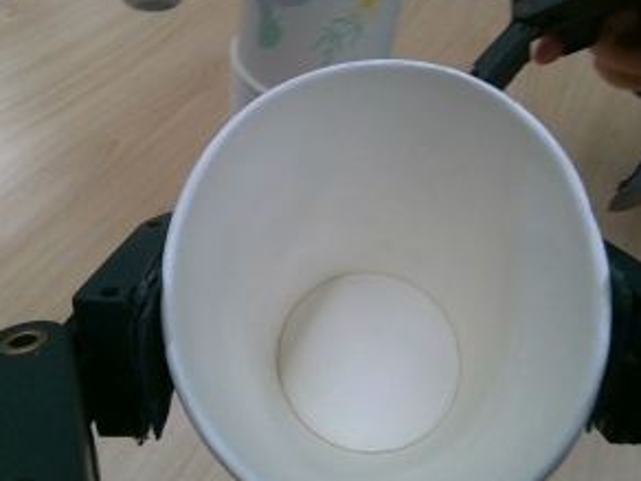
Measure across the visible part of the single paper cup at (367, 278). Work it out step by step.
Real span ≈ 6.5 cm
Edges: (165, 278), (606, 278)
Span in the image = 606 - 165 = 441 px
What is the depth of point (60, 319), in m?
0.231
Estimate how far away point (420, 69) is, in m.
0.078
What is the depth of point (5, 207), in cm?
26.5
